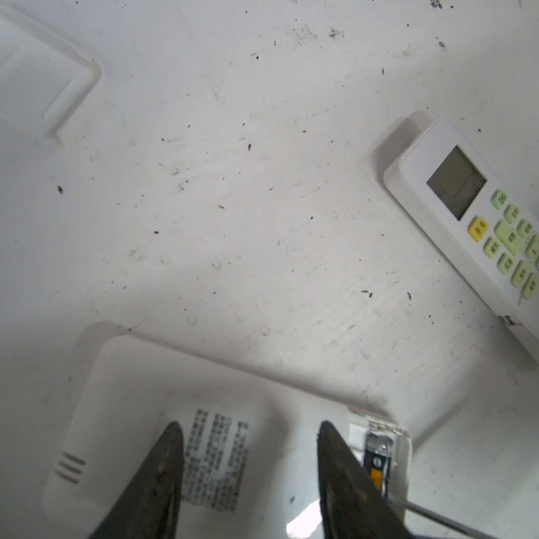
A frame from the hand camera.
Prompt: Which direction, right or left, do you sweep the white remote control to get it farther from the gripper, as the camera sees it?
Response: left

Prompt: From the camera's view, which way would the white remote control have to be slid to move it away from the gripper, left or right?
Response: left

